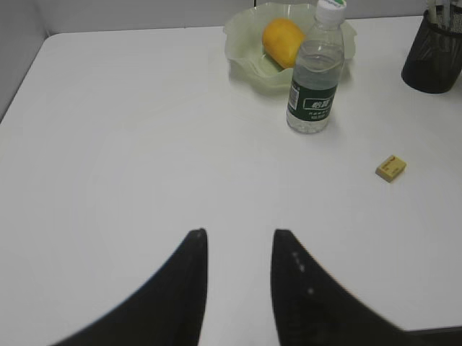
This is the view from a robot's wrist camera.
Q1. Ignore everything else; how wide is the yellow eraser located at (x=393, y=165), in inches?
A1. About 0.9 inches

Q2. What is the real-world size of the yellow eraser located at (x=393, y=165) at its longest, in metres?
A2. About 0.033 metres

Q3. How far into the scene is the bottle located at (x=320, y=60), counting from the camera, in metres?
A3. About 0.413 metres

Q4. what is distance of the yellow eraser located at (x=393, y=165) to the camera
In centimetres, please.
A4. About 43.8 centimetres

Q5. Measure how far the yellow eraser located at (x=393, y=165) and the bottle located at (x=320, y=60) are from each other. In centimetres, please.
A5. About 15.7 centimetres

